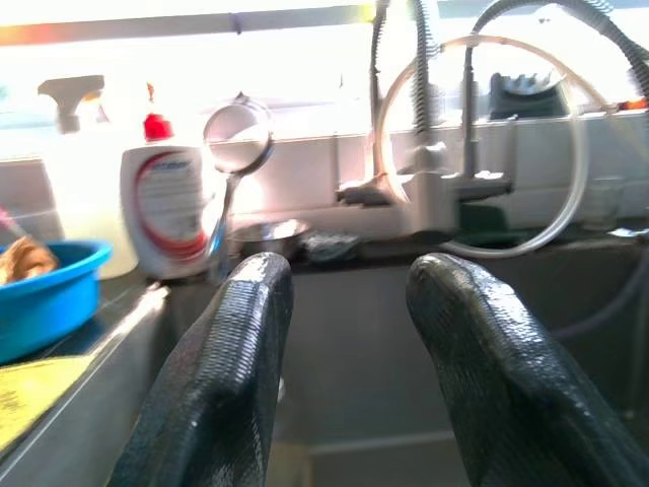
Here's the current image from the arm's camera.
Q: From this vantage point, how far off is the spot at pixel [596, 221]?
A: approximately 43.4 cm
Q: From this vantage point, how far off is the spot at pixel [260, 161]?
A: approximately 39.1 cm
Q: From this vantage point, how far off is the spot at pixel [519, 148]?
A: approximately 43.6 cm
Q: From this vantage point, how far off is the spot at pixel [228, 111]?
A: approximately 40.0 cm
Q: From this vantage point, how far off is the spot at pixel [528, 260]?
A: approximately 39.9 cm
